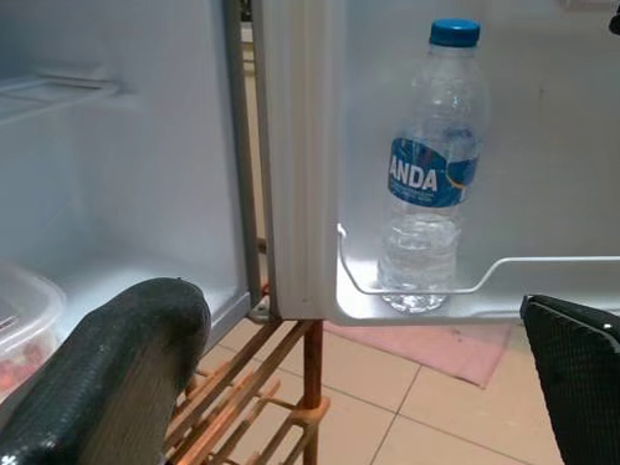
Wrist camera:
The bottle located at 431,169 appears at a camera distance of thirty-five centimetres.
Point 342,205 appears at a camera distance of forty-two centimetres.
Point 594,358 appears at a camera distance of eight centimetres.
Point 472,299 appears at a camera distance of forty-two centimetres.
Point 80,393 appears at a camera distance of six centimetres.
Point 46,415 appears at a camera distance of six centimetres.
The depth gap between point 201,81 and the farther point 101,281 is nine centimetres.
